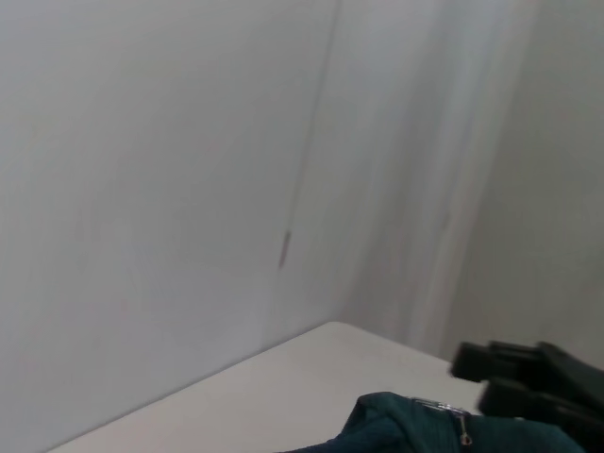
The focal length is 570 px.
the spot at pixel [561, 155] depth value (cm):
154.8
the spot at pixel [441, 259] depth value (cm):
139.7
the spot at pixel [193, 121] depth value (cm):
45.3
the spot at pixel [217, 388] depth value (cm):
57.8
the spot at pixel [229, 359] depth value (cm):
61.9
